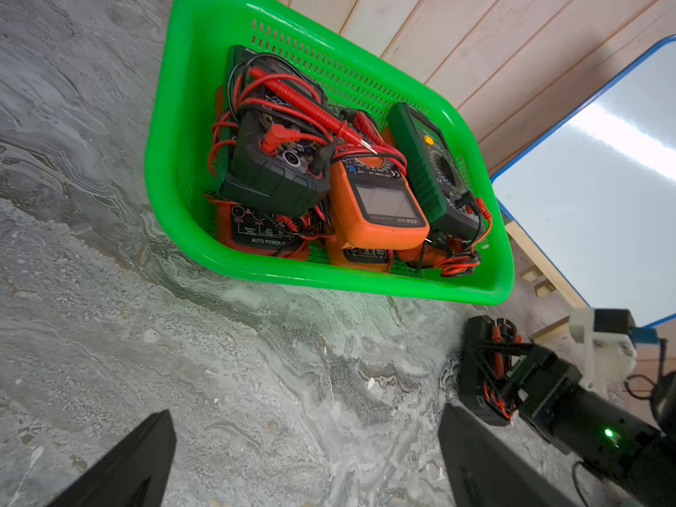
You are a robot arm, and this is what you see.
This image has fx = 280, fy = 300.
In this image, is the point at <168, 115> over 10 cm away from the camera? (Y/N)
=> Y
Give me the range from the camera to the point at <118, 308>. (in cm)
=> 19.9 cm
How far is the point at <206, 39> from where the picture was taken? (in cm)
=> 24.6 cm
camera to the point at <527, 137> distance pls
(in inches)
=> 19.7 in
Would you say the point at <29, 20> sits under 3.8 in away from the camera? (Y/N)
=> N
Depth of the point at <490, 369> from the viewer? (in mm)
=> 351 mm
